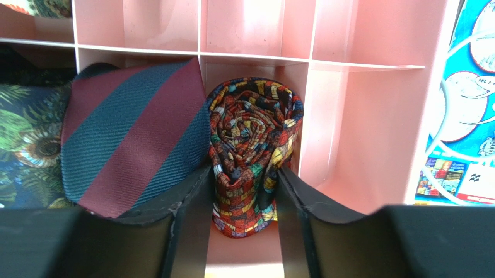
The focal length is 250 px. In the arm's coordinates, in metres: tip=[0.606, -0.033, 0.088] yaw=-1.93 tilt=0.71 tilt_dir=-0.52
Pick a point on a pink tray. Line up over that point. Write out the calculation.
Pink tray: at (360, 133)
Spot straight below the gripper: (243, 166)
Offset right in the image ≈ 0.092 m
Offset up in the image ≈ 0.013 m
Image right, in the arm's axes = (cos(yaw), sin(yaw)) = (cos(-1.93), sin(-1.93)) = (-0.352, -0.936)
Image up, in the arm's axes = (-sin(yaw), cos(yaw)) = (0.936, -0.352)
Move = offset right * image right + offset up * image up = 0.092 * (-0.352, -0.936) + 0.013 * (0.936, -0.352) = (-0.020, -0.091) m
New position = tip + move = (0.606, -0.033) + (-0.020, -0.091) = (0.586, -0.124) m
Length of the move = sqrt((-0.020)^2 + (-0.091)^2) = 0.093 m
Lined up already (within 0.02 m)? 0.093 >= 0.02, so no
